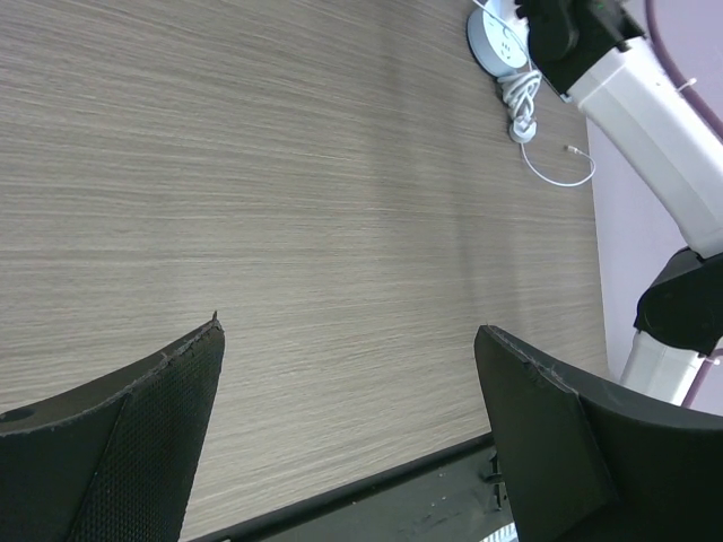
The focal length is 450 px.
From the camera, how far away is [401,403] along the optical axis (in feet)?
1.61

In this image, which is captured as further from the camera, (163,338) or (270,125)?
(270,125)

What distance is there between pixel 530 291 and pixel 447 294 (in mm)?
178

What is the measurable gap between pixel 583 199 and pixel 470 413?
1.483 feet

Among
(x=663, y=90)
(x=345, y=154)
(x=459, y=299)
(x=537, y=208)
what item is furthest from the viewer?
(x=537, y=208)

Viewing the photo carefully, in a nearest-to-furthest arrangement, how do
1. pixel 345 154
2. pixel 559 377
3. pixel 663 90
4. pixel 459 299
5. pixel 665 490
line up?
pixel 665 490
pixel 559 377
pixel 663 90
pixel 345 154
pixel 459 299

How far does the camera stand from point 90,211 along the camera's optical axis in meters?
0.33

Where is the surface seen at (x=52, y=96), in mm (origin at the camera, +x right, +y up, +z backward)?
(-224, 128, -317)

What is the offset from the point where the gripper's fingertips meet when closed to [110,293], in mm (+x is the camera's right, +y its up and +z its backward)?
(-185, 4, -180)

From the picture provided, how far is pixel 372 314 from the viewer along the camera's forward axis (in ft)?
1.56

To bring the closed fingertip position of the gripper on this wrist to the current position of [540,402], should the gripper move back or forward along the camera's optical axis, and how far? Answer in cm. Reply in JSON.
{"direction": "back", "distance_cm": 5.1}

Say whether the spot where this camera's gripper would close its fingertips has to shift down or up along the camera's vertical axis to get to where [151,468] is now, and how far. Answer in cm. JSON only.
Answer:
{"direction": "down", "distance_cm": 2.4}

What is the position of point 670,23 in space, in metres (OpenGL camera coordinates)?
(0.526, 0.428, -0.750)

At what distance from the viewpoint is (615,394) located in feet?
0.28

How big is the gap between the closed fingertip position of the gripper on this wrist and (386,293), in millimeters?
341

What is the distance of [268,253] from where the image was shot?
16.09 inches

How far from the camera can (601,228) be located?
2.647 ft

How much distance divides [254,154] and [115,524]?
0.37m

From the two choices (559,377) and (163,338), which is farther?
(163,338)

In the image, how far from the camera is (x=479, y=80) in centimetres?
61.9

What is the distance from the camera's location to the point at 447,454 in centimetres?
53.0

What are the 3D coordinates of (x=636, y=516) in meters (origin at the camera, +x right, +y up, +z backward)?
(0.043, -0.038, -0.069)

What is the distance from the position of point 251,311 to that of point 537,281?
17.83 inches

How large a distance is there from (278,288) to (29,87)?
23.7cm

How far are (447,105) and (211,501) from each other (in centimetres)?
51.6

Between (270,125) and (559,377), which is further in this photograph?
(270,125)

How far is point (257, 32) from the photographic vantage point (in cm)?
41.8
